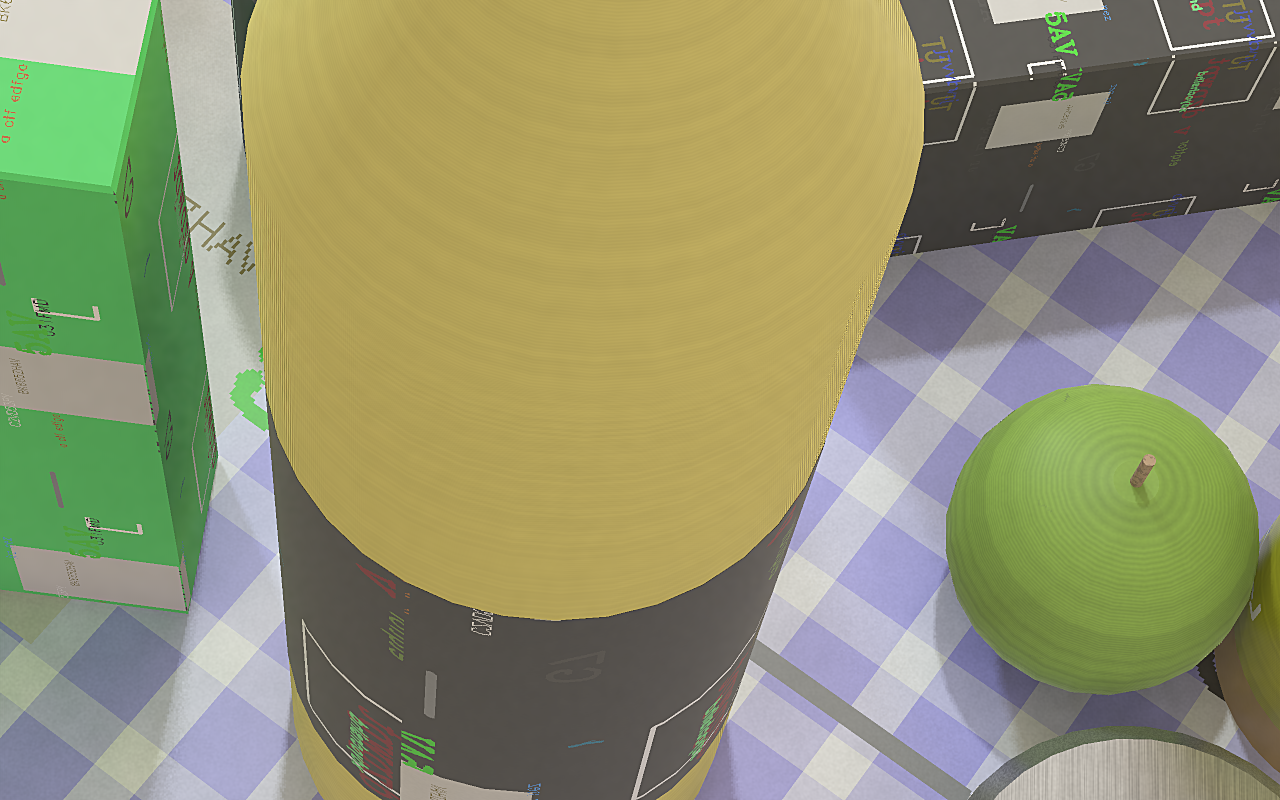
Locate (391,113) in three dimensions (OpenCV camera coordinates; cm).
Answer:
(-2.9, -3.4, 32.4)

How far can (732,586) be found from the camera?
0.423 metres

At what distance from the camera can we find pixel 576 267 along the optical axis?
12.82 inches

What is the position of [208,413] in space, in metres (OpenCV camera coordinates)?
(-0.086, 0.003, 0.554)

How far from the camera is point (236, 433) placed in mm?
584

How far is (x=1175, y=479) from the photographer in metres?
0.535

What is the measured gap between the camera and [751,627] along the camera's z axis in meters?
0.466

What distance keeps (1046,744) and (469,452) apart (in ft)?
0.699

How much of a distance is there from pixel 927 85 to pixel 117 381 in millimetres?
178

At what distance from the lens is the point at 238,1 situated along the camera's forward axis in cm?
54.1

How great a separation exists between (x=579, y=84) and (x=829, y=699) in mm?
280

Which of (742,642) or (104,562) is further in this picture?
(104,562)

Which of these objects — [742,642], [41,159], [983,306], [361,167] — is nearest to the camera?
[361,167]

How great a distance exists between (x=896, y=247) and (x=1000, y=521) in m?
0.093

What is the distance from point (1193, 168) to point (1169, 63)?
51 mm

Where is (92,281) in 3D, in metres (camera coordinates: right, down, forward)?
(-0.086, -0.019, 0.435)

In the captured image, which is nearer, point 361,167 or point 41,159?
point 361,167

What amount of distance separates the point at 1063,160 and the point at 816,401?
0.229 meters

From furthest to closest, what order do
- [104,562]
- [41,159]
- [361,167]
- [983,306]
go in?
[983,306] > [104,562] > [41,159] > [361,167]

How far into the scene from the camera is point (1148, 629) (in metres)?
0.533

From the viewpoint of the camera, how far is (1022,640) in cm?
54.2

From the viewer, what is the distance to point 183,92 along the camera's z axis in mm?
618

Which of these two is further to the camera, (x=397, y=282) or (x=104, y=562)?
(x=104, y=562)
